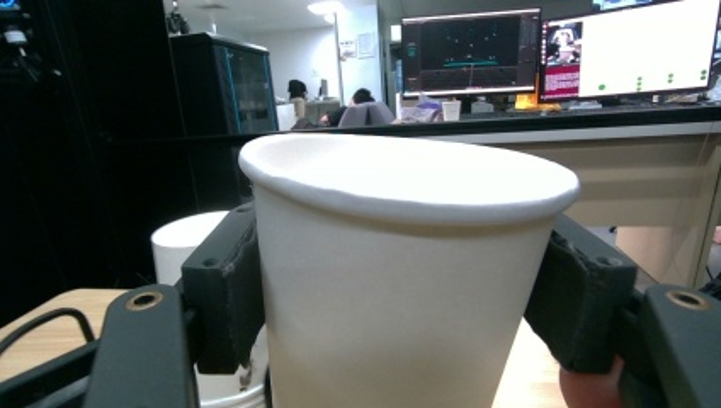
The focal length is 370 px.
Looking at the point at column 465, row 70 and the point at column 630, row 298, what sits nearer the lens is the point at column 630, row 298.
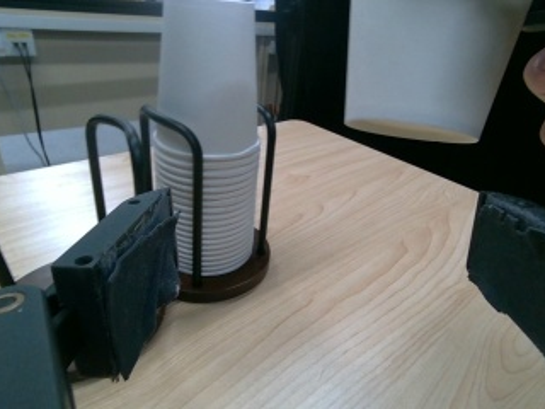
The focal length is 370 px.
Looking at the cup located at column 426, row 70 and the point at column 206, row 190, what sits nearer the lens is the cup located at column 426, row 70.
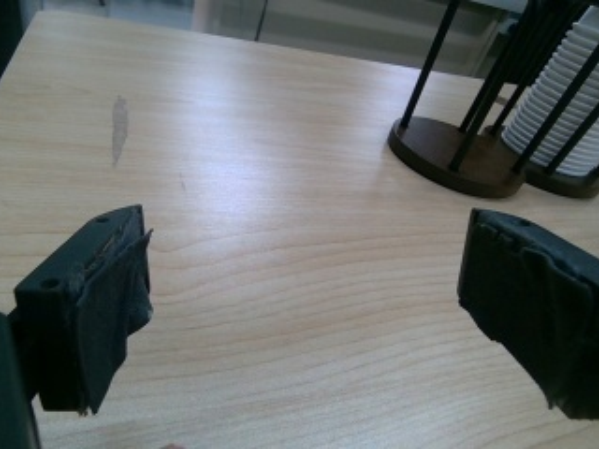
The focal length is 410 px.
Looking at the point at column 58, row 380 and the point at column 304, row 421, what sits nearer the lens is the point at column 58, row 380.
